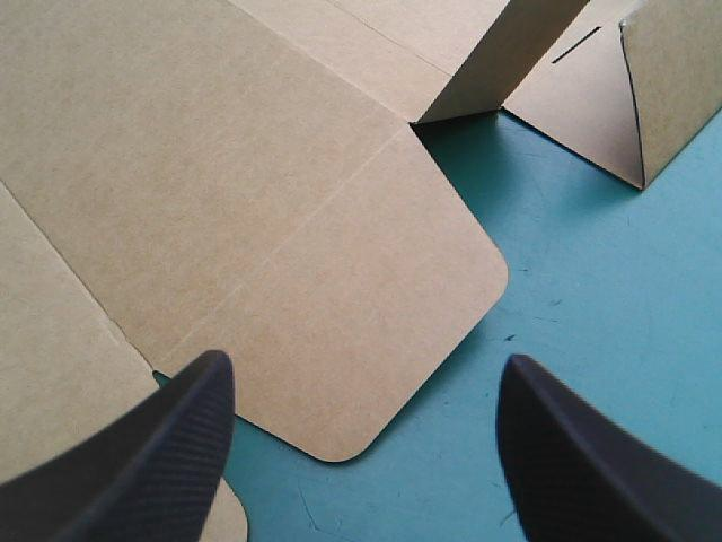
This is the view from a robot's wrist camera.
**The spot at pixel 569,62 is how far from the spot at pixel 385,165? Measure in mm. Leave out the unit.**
188

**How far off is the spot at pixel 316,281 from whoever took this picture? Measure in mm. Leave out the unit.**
285

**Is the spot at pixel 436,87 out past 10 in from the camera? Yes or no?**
yes

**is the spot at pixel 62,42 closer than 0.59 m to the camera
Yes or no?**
yes

